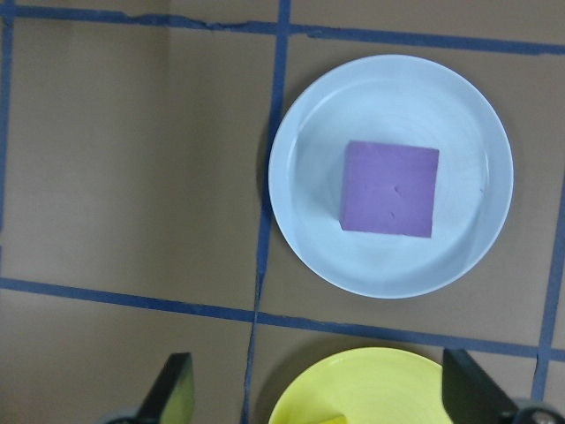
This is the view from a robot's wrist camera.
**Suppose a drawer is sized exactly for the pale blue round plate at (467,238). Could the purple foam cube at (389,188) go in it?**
yes

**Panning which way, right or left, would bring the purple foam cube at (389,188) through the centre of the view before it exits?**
right

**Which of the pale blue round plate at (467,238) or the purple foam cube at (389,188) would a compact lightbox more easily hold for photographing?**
the purple foam cube

